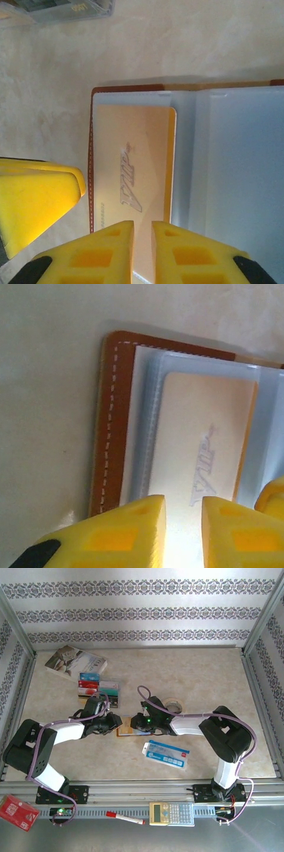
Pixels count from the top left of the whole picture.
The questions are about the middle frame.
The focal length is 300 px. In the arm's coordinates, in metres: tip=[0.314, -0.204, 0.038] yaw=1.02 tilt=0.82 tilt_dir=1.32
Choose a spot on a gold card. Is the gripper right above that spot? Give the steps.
Gold card: pixel (205, 437)
Going straight down, the gripper lands at: (155, 493)
Offset right in the picture ≈ 0.023 m
Offset up in the picture ≈ 0.016 m
Picture right, in the arm's axes = (cos(yaw), sin(yaw)) = (cos(1.02), sin(1.02)) = (0.523, 0.852)
Picture up, in the arm's axes = (-sin(yaw), cos(yaw)) = (-0.852, 0.523)
Move = offset right · picture right + offset up · picture up = 0.023 · (0.523, 0.852) + 0.016 · (-0.852, 0.523) = (-0.002, 0.028) m
Goal = tip + move = (0.314, -0.204) + (-0.002, 0.028) = (0.312, -0.176) m
Length of the move = √((-0.002)² + 0.028²) = 0.028 m
Lined up (within 0.02 m)? 0.028 ≥ 0.02, so no
